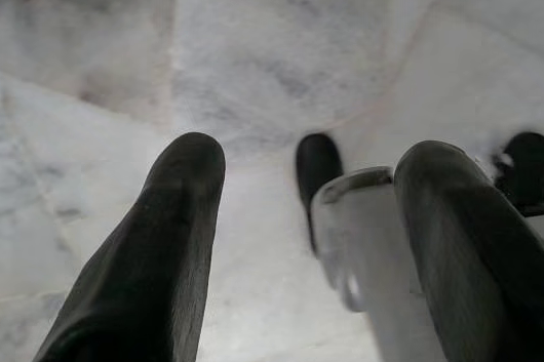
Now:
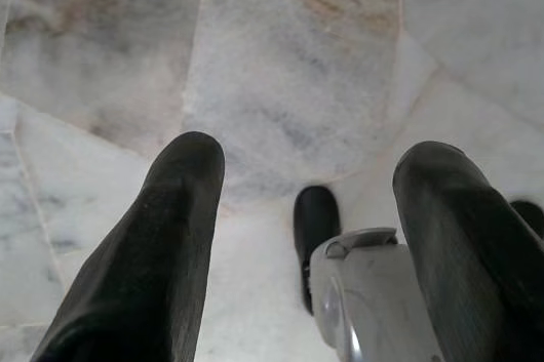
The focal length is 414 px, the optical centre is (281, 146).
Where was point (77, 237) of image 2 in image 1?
[81, 205]
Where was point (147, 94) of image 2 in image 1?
[133, 54]
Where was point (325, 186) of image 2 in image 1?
[325, 133]
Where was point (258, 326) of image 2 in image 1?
[269, 275]
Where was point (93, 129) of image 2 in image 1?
[82, 95]
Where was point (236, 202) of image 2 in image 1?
[237, 157]
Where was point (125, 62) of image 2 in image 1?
[106, 21]
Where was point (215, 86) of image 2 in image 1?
[202, 39]
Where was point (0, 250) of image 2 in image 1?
[6, 224]
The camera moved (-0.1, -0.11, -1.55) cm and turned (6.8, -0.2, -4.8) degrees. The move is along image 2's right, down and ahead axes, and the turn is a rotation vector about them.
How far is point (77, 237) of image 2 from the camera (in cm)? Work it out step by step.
Same point in image 1: (81, 205)
Lens distortion: small
Corrected for the turn = (81, 205) rotated by (-6.8, 0.2, 4.8) degrees = (72, 239)
Disparity in x = 72 - 77 = -5 px, too small to triangulate
Depth ≈ 66.5 cm
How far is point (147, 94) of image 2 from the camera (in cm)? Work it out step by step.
Same point in image 1: (133, 54)
Lens distortion: small
Corrected for the turn = (133, 54) rotated by (-6.8, 0.2, 4.8) degrees = (144, 93)
Disparity in x = 144 - 147 = -3 px, too small to triangulate
Depth ≈ 66.1 cm
